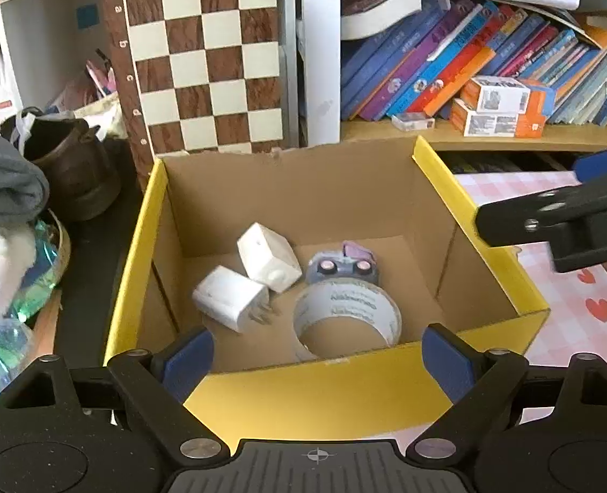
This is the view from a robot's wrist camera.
- point x=108, y=217 range from camera (cm): 38
- lens-to-point x=383, y=411 distance (cm): 23
- camera depth of point x=572, y=343 (cm): 30
- closer to viewer point x=506, y=288 vs point x=468, y=259: point x=506, y=288
- range point x=468, y=259 to point x=572, y=343 (cm): 15
